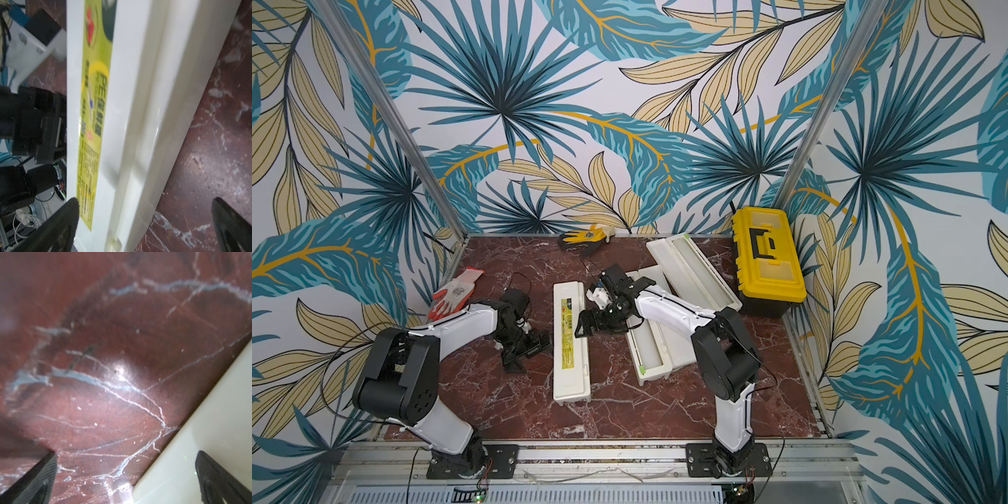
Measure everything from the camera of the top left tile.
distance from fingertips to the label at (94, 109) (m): 0.071
